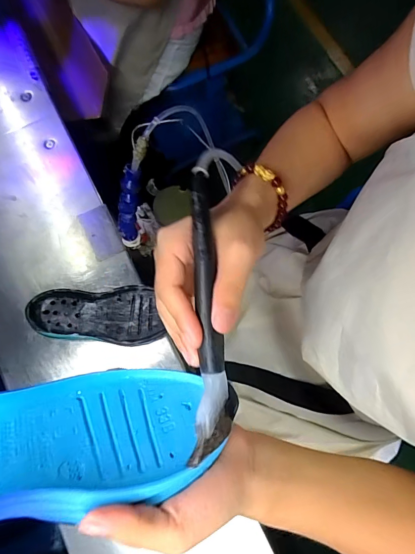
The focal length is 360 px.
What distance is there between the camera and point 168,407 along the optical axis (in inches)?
9.62

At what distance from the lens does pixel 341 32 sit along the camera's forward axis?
1483 mm

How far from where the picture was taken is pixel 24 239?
57.4cm

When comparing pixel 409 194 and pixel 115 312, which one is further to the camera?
pixel 115 312

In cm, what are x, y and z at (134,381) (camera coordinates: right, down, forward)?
(-5.2, 7.5, 25.6)

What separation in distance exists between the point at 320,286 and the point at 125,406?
179mm

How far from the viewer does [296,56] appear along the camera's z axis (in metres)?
1.419

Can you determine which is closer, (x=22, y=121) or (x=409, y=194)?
(x=409, y=194)

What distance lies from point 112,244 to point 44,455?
0.392m

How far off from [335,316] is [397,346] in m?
0.054

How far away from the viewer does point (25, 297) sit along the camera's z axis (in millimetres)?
546

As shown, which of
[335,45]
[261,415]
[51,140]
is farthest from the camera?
[335,45]

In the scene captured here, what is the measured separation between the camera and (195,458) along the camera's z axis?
203 mm

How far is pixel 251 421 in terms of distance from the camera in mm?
514

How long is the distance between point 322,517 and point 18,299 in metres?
0.491

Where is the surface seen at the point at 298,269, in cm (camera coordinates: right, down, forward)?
(10.5, -0.9, 41.7)

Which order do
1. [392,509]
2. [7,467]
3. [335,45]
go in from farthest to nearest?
[335,45] > [392,509] > [7,467]

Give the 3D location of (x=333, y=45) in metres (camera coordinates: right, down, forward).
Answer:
(0.507, -0.925, 1.436)

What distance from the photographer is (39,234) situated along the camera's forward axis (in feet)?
1.886

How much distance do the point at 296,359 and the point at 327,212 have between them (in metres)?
0.209

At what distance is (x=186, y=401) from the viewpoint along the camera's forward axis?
0.248 meters

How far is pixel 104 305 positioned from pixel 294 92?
145.2 centimetres
